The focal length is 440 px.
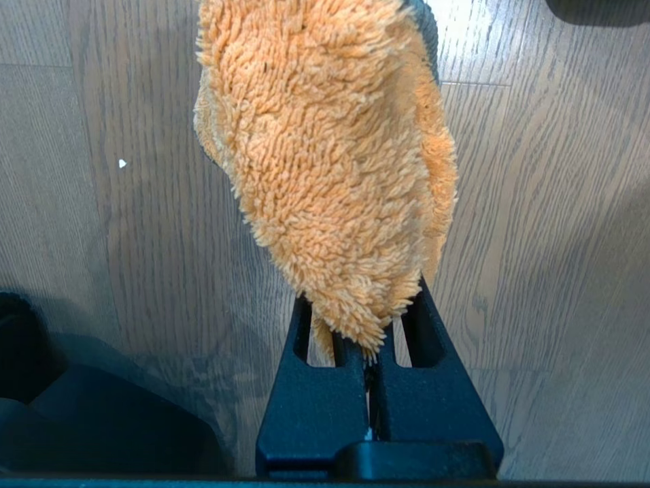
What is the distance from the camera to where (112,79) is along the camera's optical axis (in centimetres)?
36.7

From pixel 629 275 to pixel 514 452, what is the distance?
264 millimetres

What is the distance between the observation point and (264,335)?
48.1 cm

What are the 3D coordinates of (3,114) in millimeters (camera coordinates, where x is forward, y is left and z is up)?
(380, 285, 115)

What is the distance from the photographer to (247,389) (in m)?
0.513

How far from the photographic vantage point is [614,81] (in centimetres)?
36.9

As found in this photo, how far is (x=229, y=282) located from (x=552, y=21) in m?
0.370

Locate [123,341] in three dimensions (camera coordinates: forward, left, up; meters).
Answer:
(0.486, 0.227, -0.109)

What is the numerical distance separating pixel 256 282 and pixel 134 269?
127 millimetres

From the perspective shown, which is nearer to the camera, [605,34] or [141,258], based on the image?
[605,34]

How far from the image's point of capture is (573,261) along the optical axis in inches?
17.30

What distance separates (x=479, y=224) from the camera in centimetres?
42.4

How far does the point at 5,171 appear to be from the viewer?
0.403m

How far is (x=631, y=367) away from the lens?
1.615ft

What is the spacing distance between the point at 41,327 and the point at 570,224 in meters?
0.567

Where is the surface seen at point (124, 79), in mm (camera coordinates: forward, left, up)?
(367, 171, 139)

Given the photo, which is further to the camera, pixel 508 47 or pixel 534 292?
pixel 534 292

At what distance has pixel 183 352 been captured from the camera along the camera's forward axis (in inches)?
19.35

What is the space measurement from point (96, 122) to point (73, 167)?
5.1cm

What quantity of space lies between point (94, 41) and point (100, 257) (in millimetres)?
204

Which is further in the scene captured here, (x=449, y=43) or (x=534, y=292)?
(x=534, y=292)
